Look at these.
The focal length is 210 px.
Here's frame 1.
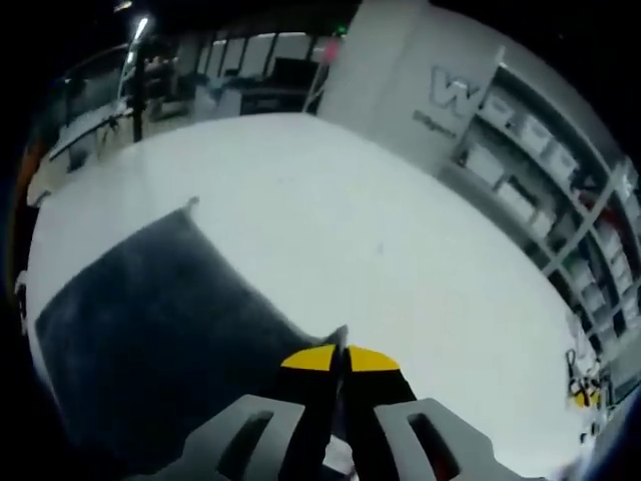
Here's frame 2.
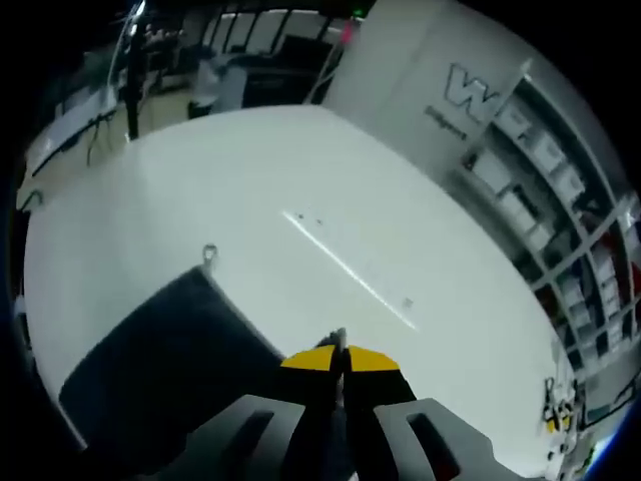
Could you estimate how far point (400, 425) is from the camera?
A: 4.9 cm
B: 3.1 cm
A
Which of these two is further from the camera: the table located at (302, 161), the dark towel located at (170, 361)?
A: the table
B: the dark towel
A
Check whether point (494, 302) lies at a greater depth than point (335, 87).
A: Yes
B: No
B
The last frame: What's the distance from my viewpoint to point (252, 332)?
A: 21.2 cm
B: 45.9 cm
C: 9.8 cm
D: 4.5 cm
A
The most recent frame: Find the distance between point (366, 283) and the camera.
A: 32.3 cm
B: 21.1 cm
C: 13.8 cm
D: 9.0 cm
A
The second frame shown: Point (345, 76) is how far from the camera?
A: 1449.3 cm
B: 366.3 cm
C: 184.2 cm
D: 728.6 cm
C
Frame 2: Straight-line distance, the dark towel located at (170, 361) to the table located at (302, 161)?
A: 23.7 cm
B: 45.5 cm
B
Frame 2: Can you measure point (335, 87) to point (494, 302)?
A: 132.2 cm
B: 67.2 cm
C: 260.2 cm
C
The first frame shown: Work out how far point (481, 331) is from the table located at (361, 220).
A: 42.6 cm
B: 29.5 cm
B
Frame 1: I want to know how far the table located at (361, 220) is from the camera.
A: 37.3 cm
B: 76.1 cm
A
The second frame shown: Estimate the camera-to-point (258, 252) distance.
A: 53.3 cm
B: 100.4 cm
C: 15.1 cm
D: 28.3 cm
D
